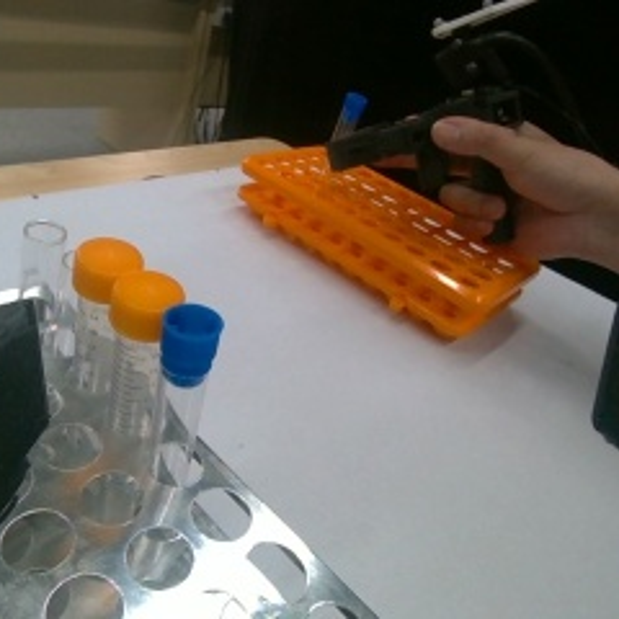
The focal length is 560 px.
Q1. Please determine how far apart the orange rack at (447,277) and the blue cap at (189,321) are. Round it. Answer in a sentence.
A1. The straight-line distance between the orange rack at (447,277) and the blue cap at (189,321) is 28cm.

Q2. I'd like the real length of the blue cap at (189,321), please. Round it. Answer in a sentence.
A2. The length of the blue cap at (189,321) is about 2cm.

Q3. Which is nearer to the camera, would you say: the orange rack or the blue cap at (189,321)? Answer in a sentence.
A3. Of the orange rack and the blue cap at (189,321), the lower depth value goes to the blue cap.

